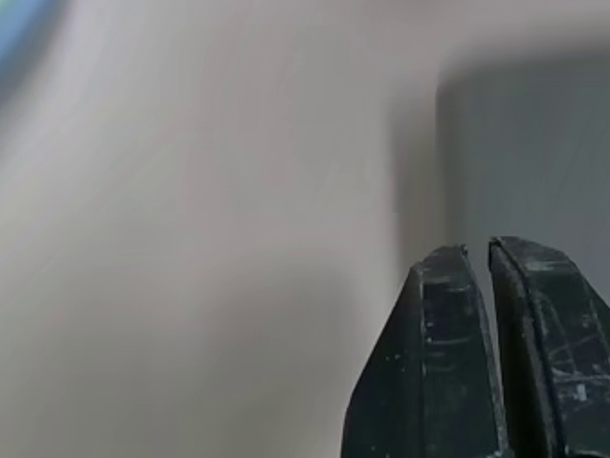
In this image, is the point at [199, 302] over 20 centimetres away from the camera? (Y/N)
N.
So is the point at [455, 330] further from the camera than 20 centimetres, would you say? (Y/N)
N.
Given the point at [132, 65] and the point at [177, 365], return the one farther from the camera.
The point at [132, 65].
